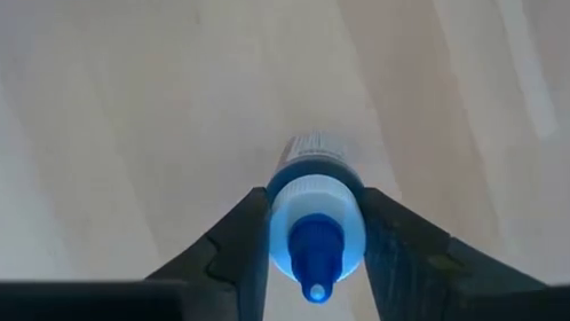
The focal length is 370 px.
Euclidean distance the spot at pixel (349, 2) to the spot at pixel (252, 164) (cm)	10.3
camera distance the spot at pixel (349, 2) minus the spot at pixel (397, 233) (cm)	12.1
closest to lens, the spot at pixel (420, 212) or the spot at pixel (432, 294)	spot at pixel (432, 294)
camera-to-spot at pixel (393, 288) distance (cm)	8.1
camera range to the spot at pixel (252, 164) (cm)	20.8
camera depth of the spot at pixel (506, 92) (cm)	20.9
